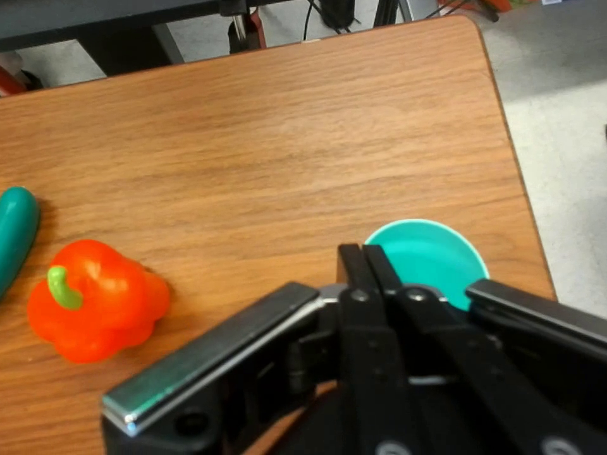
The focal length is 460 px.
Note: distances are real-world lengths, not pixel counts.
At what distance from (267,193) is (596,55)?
1.095 meters

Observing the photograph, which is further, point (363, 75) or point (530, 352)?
point (363, 75)

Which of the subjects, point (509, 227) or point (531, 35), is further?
point (531, 35)

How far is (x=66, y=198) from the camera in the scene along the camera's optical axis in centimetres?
24.8

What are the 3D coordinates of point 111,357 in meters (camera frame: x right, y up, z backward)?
(-0.098, -0.066, -0.232)

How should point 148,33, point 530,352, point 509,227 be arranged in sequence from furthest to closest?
point 148,33 → point 509,227 → point 530,352

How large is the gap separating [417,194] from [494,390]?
0.553 ft

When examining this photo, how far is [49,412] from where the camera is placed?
8.98 inches

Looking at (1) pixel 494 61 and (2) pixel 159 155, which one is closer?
(2) pixel 159 155

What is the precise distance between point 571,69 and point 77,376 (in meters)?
1.147

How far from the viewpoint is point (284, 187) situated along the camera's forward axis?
0.246 m

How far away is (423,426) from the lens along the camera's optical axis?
73 mm

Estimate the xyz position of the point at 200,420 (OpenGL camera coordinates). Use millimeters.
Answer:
(-19, -36, -85)

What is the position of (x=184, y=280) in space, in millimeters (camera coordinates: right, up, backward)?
(-62, -28, -238)

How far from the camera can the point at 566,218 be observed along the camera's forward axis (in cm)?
97.2

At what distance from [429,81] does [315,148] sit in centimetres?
7.2

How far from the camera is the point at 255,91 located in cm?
25.7

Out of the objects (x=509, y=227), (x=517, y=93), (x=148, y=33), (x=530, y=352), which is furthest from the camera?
(x=517, y=93)

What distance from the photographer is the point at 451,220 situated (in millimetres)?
241

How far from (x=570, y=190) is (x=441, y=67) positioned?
86.9cm

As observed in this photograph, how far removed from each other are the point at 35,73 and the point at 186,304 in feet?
3.604

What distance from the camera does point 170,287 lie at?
0.238 m

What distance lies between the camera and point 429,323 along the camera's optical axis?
11.1cm
